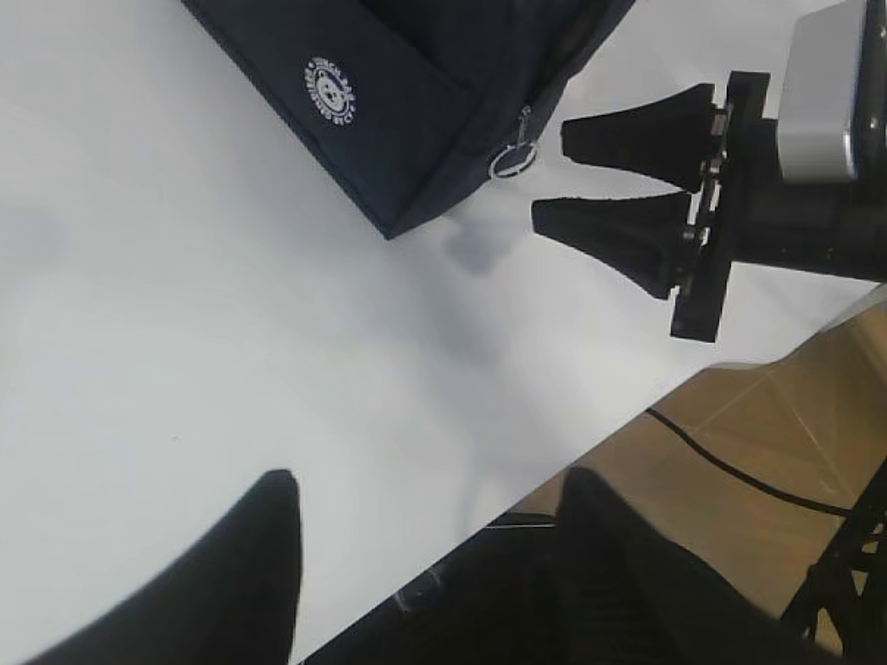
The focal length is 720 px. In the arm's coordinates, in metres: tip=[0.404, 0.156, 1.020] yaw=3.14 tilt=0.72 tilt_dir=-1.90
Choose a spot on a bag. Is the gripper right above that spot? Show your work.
Bag: pixel (418, 99)
Going straight down, the gripper lands at: (277, 545)
Error right in the picture ≈ 0.041 m
Error up in the picture ≈ 0.195 m
Picture right, in the arm's axes = (cos(yaw), sin(yaw)) = (cos(3.14), sin(3.14)) = (-1.000, 0.002)
Picture up, in the arm's axes = (-sin(yaw), cos(yaw)) = (-0.002, -1.000)
Move = error right × picture right + error up × picture up = 0.041 × (-1.000, 0.002) + 0.195 × (-0.002, -1.000) = (-0.041, -0.195) m
Target = tip + move = (0.404, 0.156) + (-0.041, -0.195) = (0.363, -0.039) m
Distance to move = √((-0.041)² + (-0.195)²) = 0.199 m
Lined up (within 0.02 m)? 0.199 ≥ 0.02, so no
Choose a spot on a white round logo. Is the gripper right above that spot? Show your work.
White round logo: pixel (325, 81)
Going straight down, the gripper lands at: (277, 545)
Error right in the picture ≈ 0.003 m
Error up in the picture ≈ 0.224 m
Picture right, in the arm's axes = (cos(yaw), sin(yaw)) = (cos(3.14), sin(3.14)) = (-1.000, 0.002)
Picture up, in the arm's axes = (-sin(yaw), cos(yaw)) = (-0.002, -1.000)
Move = error right × picture right + error up × picture up = 0.003 × (-1.000, 0.002) + 0.224 × (-0.002, -1.000) = (-0.003, -0.224) m
Target = tip + move = (0.404, 0.156) + (-0.003, -0.224) = (0.401, -0.068) m
Distance to move = √((-0.003)² + (-0.224)²) = 0.224 m
Lined up (within 0.02 m)? 0.224 ≥ 0.02, so no
